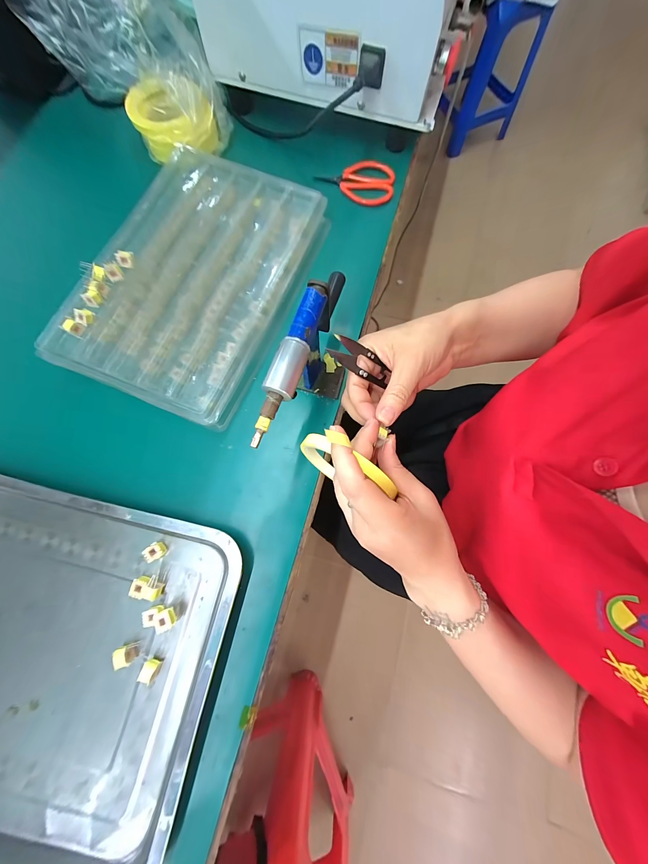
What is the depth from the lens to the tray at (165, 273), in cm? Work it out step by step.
Edge pixels: (242, 164), (126, 394)
Actual size across the line of sight ≈ 31.5 cm
Size in the image = sqrt((242 - 126)^2 + (394 - 164)^2) = 258 px
Focal length ≈ 280 px
Depth = focal length * actual size / size in the image = 280 * 31.5 / 258 = 34.2 cm
